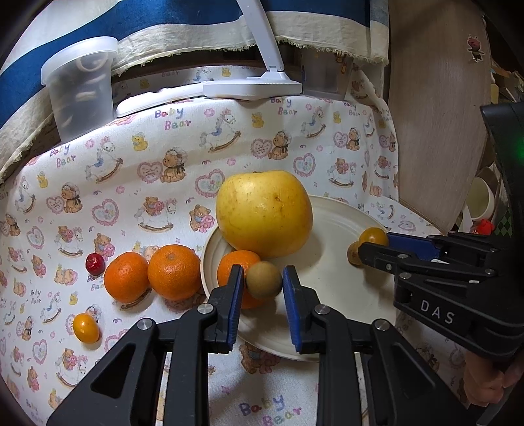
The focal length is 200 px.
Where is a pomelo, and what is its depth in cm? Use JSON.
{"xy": [264, 213], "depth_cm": 14.7}
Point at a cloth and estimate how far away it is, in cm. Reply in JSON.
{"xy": [131, 183], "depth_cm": 18.4}
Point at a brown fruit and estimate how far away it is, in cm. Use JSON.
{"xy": [264, 279], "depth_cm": 11.5}
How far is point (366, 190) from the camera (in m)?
0.315
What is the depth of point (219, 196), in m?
0.164
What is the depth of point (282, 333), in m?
0.135
